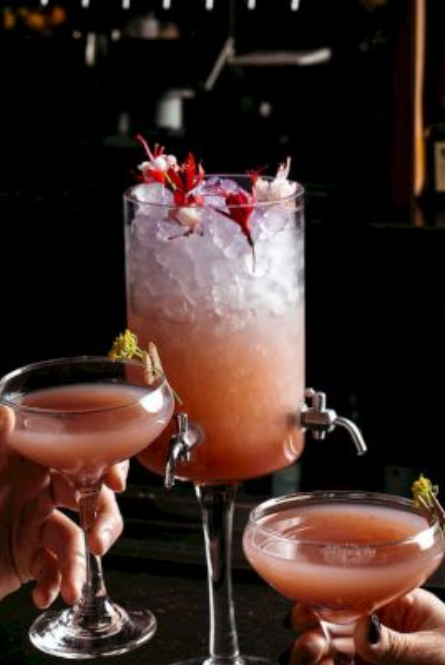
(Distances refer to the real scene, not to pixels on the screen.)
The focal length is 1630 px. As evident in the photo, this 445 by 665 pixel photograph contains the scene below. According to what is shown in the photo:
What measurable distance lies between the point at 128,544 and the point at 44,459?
14.2 inches

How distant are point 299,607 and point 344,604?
91 millimetres

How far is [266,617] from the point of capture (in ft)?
5.27

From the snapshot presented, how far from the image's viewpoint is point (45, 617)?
5.30 ft

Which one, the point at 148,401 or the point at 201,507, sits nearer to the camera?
the point at 148,401

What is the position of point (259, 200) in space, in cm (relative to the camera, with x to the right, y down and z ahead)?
(3, -12, 150)

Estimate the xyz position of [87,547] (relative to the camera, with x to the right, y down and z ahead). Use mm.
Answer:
(-131, 208, 1572)

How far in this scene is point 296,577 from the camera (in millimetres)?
1236

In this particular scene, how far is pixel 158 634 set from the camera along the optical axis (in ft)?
5.16

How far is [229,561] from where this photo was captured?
5.05 feet

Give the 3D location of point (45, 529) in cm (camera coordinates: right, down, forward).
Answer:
(-17, 18, 152)

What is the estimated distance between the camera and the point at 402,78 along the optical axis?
3634mm

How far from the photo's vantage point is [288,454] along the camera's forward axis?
1.58 metres

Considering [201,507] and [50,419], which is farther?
[201,507]

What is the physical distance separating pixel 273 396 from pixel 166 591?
27cm

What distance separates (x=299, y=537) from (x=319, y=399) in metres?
0.34

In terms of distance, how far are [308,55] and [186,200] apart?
103 inches

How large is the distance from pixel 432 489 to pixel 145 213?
1.33ft

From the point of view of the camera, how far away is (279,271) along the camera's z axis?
60.2 inches

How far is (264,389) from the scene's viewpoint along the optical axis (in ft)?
5.05
